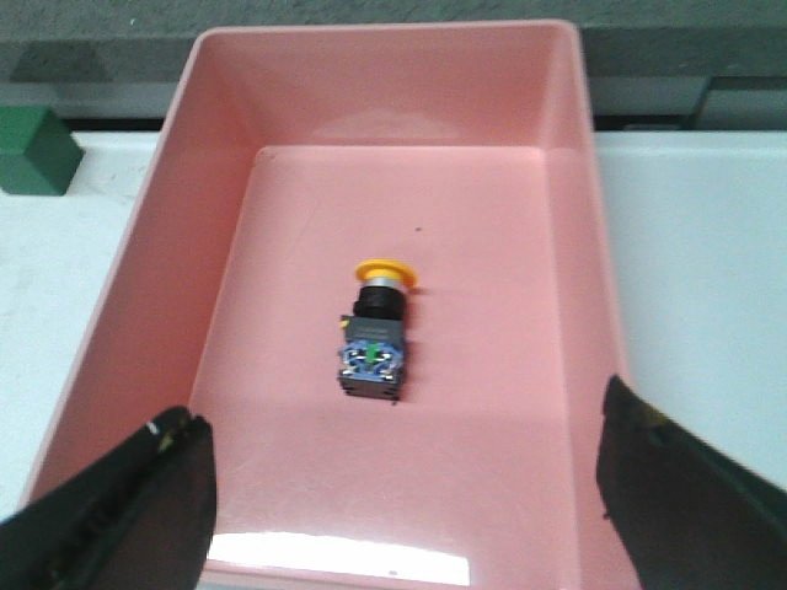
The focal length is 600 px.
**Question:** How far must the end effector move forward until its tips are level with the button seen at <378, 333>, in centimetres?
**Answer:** 20.9 cm forward.

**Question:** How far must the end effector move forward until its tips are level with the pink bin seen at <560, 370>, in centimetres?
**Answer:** 21.5 cm forward.

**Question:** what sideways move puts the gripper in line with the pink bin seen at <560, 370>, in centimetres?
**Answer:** From here, 9.5 cm to the right.

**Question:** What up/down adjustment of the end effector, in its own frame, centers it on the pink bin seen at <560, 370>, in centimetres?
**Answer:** You'd move 10.2 cm down.

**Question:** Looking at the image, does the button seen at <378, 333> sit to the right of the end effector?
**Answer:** no

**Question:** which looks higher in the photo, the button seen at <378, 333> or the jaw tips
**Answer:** The button seen at <378, 333> is higher in the photo.

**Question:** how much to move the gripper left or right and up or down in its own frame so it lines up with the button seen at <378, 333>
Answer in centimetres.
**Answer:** Shift 1.1 cm to the left and 7.6 cm down.

